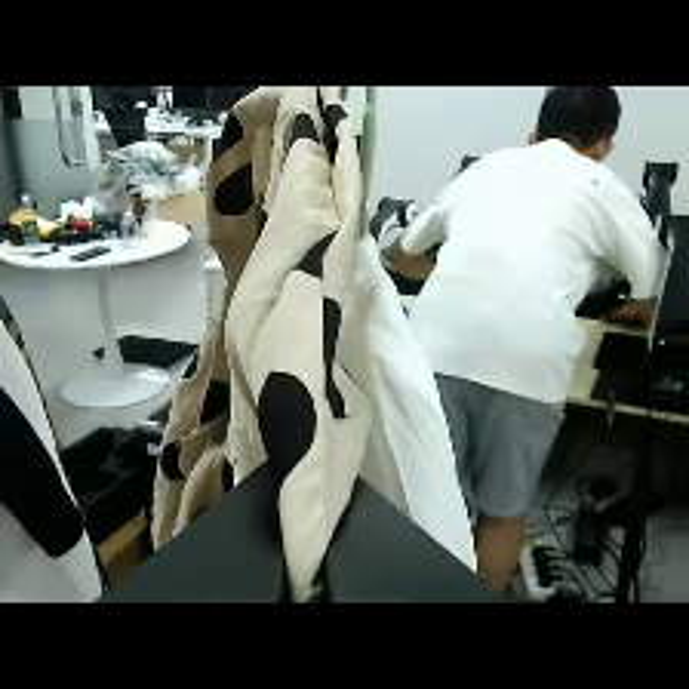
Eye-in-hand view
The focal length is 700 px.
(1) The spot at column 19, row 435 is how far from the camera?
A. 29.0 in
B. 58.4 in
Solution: A
